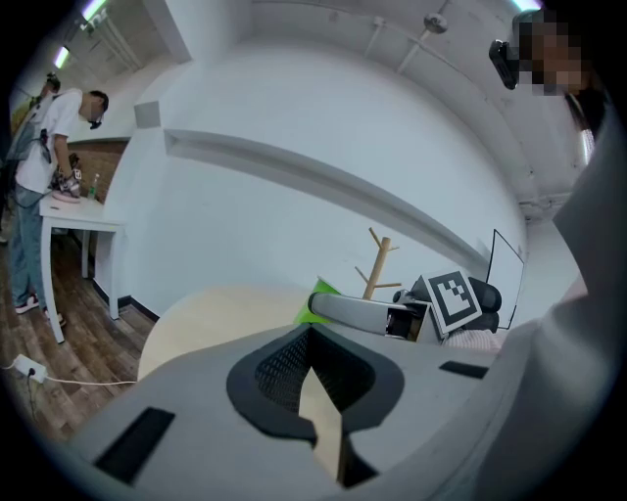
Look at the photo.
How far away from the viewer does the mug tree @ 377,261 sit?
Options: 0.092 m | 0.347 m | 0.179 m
0.347 m
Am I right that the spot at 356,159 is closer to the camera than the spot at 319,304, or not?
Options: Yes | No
No
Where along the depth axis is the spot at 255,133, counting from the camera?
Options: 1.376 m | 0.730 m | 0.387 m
0.730 m
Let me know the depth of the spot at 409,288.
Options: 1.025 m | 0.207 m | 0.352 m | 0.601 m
1.025 m
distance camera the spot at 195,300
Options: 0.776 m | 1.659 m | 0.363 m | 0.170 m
0.363 m
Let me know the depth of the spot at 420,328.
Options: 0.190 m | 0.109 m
0.109 m
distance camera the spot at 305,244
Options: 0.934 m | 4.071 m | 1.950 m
0.934 m
